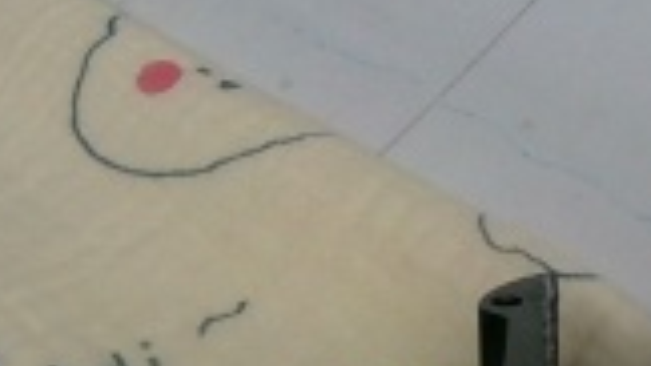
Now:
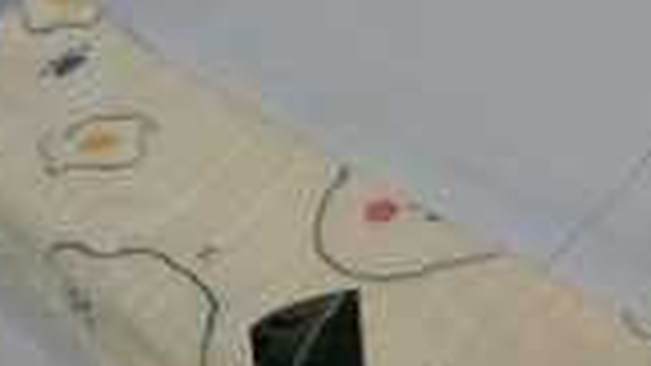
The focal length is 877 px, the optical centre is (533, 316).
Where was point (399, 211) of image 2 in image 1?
[184, 76]
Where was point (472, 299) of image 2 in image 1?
[275, 199]
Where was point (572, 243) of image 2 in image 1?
[424, 123]
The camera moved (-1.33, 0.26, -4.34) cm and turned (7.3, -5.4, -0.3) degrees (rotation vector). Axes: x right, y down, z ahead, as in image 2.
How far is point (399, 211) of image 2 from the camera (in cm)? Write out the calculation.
Same point in image 1: (184, 76)
Lens distortion: small
Corrected for the turn = (184, 76) rotated by (-7.3, 5.4, 0.3) degrees = (285, 197)
Parallax in x = 285 - 399 = -114 px
Pixels from centre = 285 - 533 = -248 px
Depth = (focal length * move right - pixels from centre * move ahead) / parallax = (877 * (-1.33) - (-248) * (-4.34)) / (-114) = (-1166.41 - 1076.32) / (-114) = -2242.73 / (-114) = 19.7 cm
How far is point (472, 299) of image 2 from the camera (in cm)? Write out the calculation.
Same point in image 1: (275, 199)
Lens distortion: small
Corrected for the turn = (275, 199) rotated by (-7.3, 5.4, 0.3) degrees = (365, 312)
Parallax in x = 365 - 472 = -107 px
Pixels from centre = 365 - 533 = -168 px
Depth = (focal length * move right - pixels from centre * move ahead) / parallax = (877 * (-1.33) - (-168) * (-4.34)) / (-107) = (-1166.41 - 729.12) / (-107) = -1895.53 / (-107) = 17.7 cm
